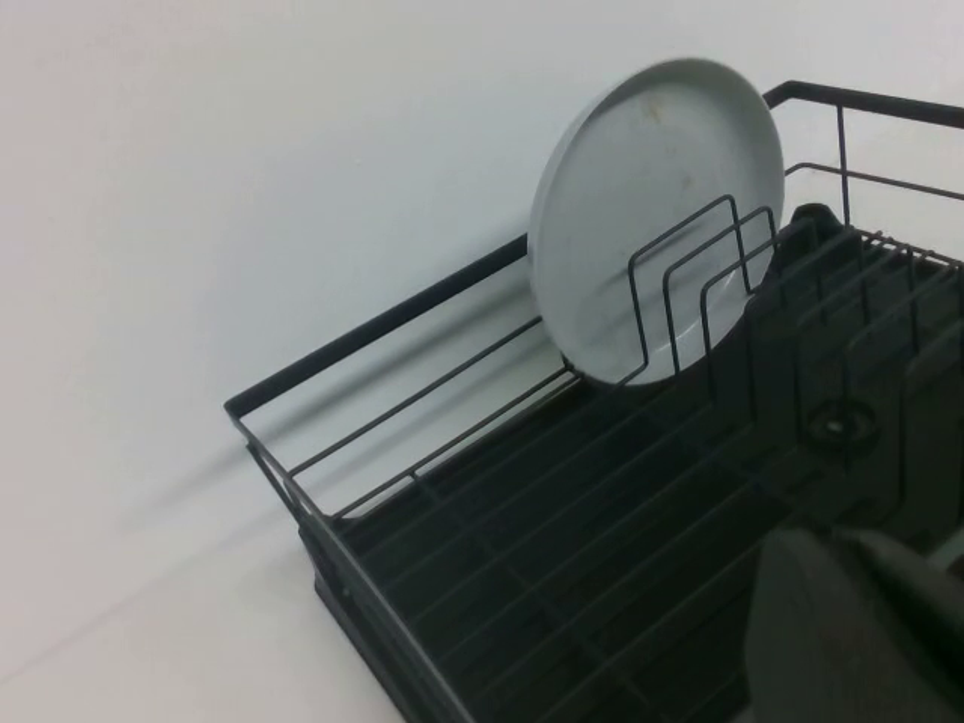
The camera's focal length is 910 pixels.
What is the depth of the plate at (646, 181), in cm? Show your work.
Physical size ≈ 18.4 cm
Edge pixels: (601, 380), (708, 61)
Size in pixels = √((708 - 601)² + (380 - 61)²) = 336 px
Distance = focal length × physical size / size in pixels = 910 × 18.4 / 336 = 49.8 cm
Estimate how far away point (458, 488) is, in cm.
53.5
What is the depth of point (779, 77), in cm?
67.0
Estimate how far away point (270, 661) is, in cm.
48.4
